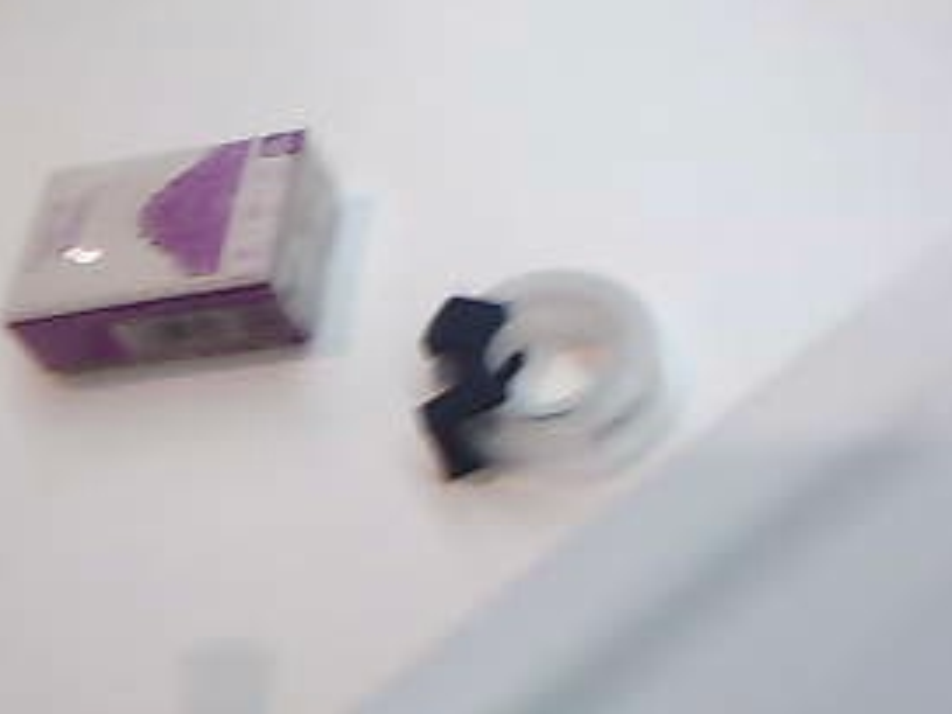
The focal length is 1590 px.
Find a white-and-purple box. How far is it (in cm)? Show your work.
Pixel: (194, 250)
Edge pixels: (16, 277), (335, 231)
Apparent size = √((335 - 16)² + (277 - 231)²) = 322 px
Real size ≈ 8.1 cm
Depth = focal length · real size / apparent size = 1590 · 8.1 / 322 = 40.0 cm
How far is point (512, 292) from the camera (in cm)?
35.9
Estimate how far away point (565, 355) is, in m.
0.344
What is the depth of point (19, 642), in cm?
35.7
